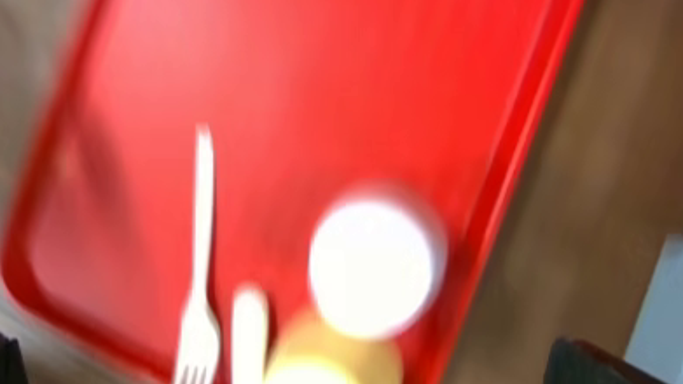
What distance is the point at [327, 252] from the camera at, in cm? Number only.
25.9
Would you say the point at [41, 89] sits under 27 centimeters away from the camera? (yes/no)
No
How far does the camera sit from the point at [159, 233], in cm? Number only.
36.0
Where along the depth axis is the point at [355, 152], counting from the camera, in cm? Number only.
34.2
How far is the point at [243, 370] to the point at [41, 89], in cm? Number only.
23.6
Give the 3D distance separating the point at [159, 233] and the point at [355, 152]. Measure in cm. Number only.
13.7
